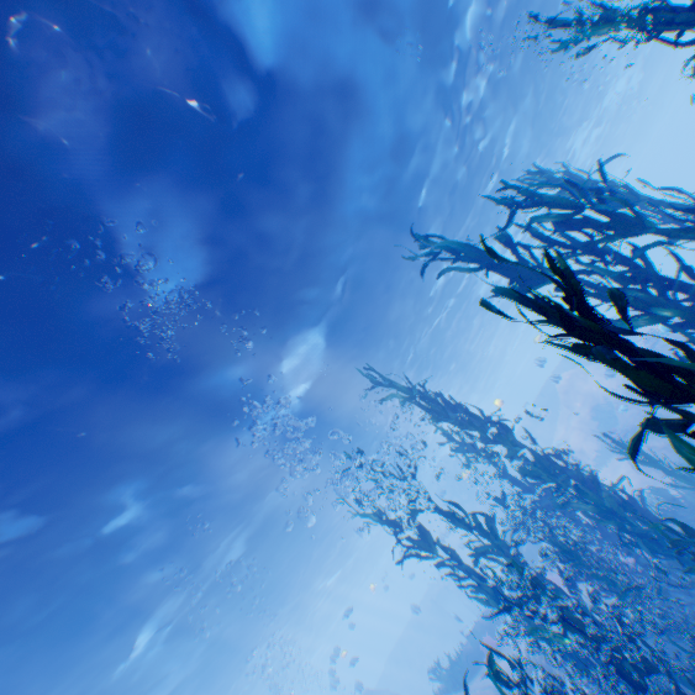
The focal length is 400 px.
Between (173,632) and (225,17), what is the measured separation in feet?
66.9

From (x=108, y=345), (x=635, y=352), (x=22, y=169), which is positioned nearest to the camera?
(x=635, y=352)

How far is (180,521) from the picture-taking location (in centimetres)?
1275

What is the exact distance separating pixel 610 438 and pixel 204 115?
11441mm

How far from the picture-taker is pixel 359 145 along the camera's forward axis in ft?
35.4

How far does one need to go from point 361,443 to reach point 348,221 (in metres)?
14.7

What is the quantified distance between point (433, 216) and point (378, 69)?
7.15 m

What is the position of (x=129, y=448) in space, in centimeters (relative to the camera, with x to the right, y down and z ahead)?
(-535, 247, 957)

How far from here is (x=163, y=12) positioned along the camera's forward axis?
5961mm

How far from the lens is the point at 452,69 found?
12.4m

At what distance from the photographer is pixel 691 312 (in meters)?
5.33

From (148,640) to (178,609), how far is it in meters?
1.30

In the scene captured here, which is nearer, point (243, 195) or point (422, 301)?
point (243, 195)

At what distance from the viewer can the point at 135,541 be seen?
37.5 feet

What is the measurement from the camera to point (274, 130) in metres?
8.47

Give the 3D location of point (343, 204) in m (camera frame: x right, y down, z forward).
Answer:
(-0.12, -4.16, 11.46)

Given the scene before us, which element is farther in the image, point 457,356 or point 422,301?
point 457,356

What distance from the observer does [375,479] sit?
8194 millimetres

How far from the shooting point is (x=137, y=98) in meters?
6.22

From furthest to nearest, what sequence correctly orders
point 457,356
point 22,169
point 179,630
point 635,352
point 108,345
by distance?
point 457,356, point 179,630, point 108,345, point 22,169, point 635,352

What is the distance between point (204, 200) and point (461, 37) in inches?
388

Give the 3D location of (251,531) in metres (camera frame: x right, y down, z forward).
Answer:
(-4.25, 8.07, 17.28)
